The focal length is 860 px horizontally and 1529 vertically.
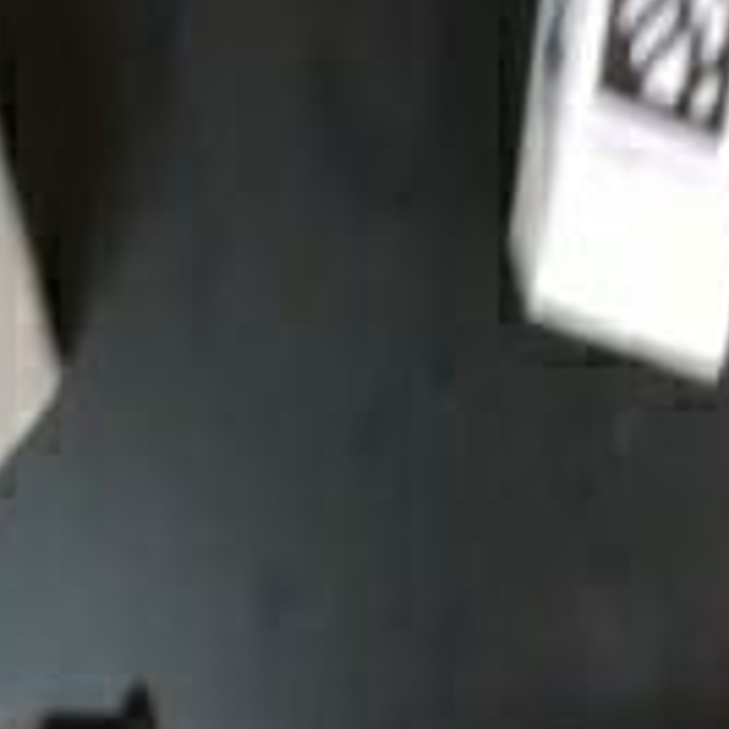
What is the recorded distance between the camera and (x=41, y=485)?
0.176 meters

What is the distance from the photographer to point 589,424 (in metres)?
0.164

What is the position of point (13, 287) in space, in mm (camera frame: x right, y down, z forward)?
(-62, -8, 162)

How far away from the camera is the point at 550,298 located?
130 millimetres

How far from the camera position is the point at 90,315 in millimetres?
169

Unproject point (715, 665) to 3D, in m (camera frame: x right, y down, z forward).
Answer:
(0.071, 0.034, 0.169)

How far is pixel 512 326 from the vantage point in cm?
16.2

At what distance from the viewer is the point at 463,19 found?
6.05 inches

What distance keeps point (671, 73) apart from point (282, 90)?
70 mm

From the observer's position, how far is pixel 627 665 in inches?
6.74

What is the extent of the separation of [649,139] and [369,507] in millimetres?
70

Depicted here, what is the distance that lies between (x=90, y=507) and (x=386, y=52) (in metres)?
0.076

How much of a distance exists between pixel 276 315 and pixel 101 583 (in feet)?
0.154

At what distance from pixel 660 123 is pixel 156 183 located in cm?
9.1

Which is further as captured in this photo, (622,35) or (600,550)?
(600,550)

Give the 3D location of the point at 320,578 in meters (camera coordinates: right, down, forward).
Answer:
(-0.008, 0.024, 0.174)

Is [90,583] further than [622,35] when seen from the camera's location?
Yes

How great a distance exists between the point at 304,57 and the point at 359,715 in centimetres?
7.5

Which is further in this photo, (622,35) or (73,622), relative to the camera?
(73,622)

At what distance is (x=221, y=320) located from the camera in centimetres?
16.7

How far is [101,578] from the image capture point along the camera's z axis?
17.8cm
